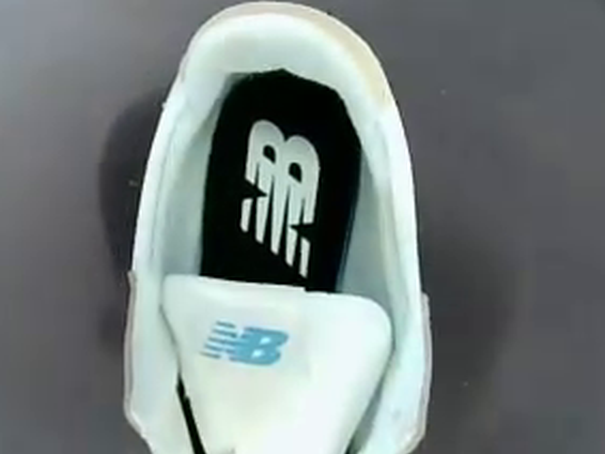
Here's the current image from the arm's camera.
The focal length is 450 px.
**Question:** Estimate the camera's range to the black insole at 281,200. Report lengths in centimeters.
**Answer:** 17.7 centimeters

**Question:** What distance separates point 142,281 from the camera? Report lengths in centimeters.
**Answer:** 13.5 centimeters

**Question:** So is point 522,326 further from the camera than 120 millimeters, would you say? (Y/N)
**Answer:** Y

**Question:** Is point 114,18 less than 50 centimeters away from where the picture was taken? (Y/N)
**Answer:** Y

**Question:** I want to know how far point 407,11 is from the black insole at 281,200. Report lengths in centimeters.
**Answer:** 13.0 centimeters

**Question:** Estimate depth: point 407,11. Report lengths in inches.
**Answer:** 8.6 inches

